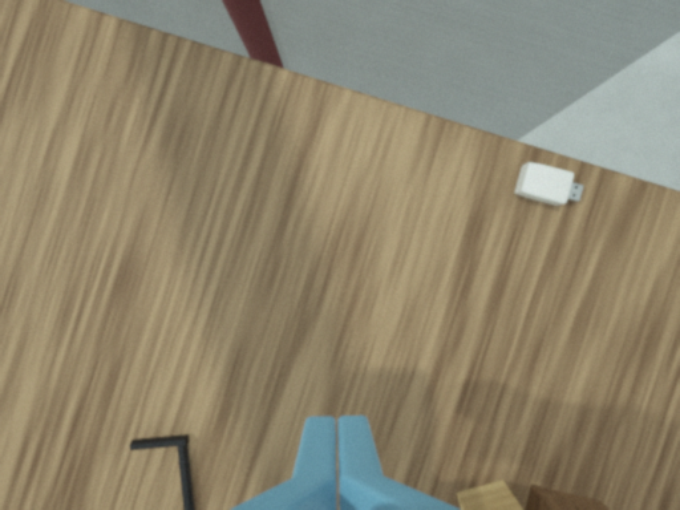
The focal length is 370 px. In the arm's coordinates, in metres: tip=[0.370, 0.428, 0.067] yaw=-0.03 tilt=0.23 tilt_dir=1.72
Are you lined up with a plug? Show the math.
Plug: pixel (547, 185)
Where the gripper would land: (341, 367)
Gap right in the picture: about 0.095 m
Gap up in the picture: about 0.085 m
Picture right, in the arm's axes = (cos(yaw), sin(yaw)) = (cos(-0.03), sin(-0.03)) = (1.000, -0.030)
Picture up, in the arm's axes = (-sin(yaw), cos(yaw)) = (0.030, 1.000)
Move = gap right * picture right + gap up * picture up = 0.095 * (1.000, -0.030) + 0.085 * (0.030, 1.000) = (0.098, 0.082) m
Goal = tip + move = (0.370, 0.428) + (0.098, 0.082) = (0.468, 0.510) m
Length of the move = sqrt(0.098^2 + 0.082^2) = 0.128 m
Lined up (within 0.02 m)? 0.128 >= 0.02, so no
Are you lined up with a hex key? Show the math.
Hex key: pixel (182, 460)
Where the gripper would land: (341, 367)
Gap right in the picture: about -0.077 m
Gap up in the picture: about -0.042 m
Picture right, in the arm's axes = (cos(yaw), sin(yaw)) = (cos(-0.03), sin(-0.03)) = (1.000, -0.030)
Picture up, in the arm's axes = (-sin(yaw), cos(yaw)) = (0.030, 1.000)
Move = gap right * picture right + gap up * picture up = -0.077 * (1.000, -0.030) + (-0.042) * (0.030, 1.000) = (-0.078, -0.040) m
Goal = tip + move = (0.370, 0.428) + (-0.078, -0.040) = (0.292, 0.388) m
Length of the move = sqrt((-0.078)^2 + (-0.040)^2) = 0.088 m
Lined up (within 0.02 m)? 0.088 >= 0.02, so no
